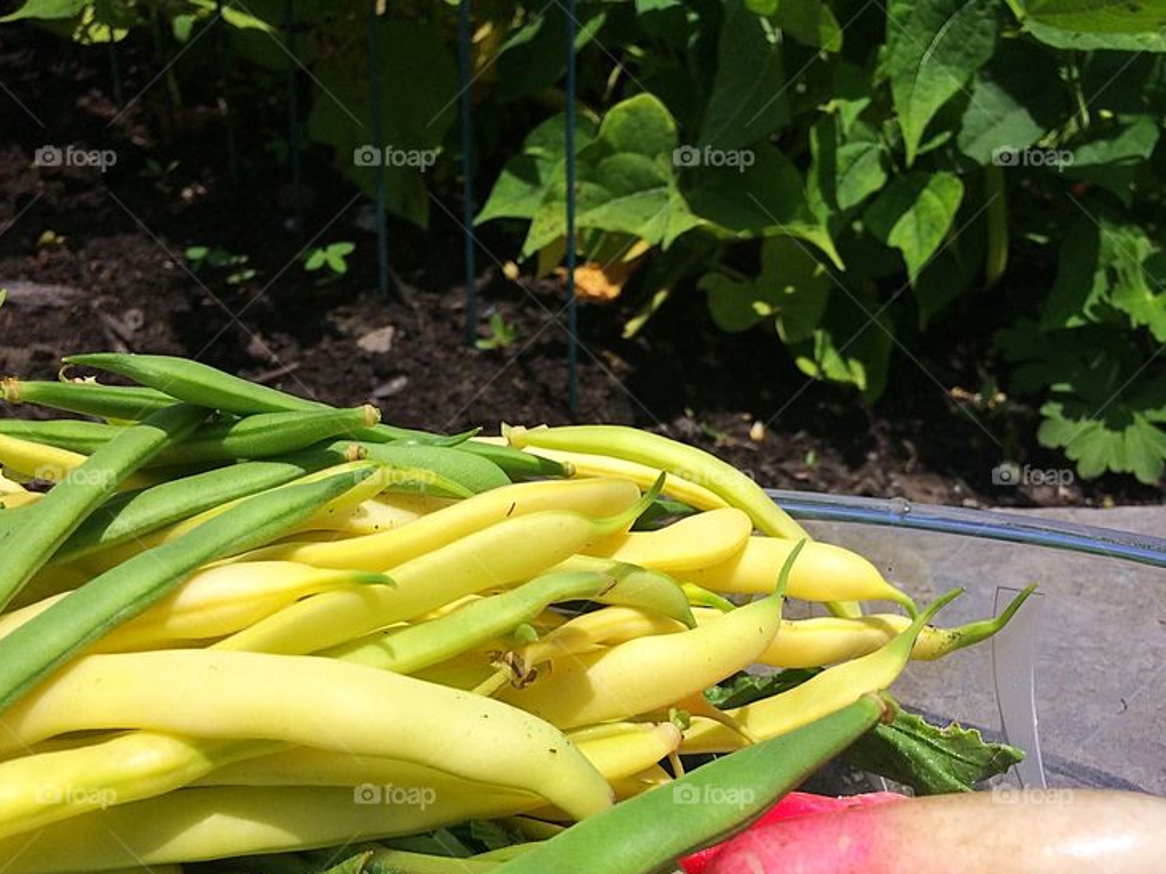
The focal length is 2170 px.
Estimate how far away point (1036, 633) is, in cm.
39.1
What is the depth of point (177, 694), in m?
0.279
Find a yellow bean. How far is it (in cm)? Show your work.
Position in the image: (305, 716)
Endpoints: (18, 702), (606, 783)
Span in the image = sqrt((606 - 18)**2 + (783 - 702)**2) = 594 px
Physical span ~ 7.7 cm
Depth = focal length * physical span / span in the image = 2170 * 7.7 / 594 = 28.1 cm
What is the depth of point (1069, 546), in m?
0.399
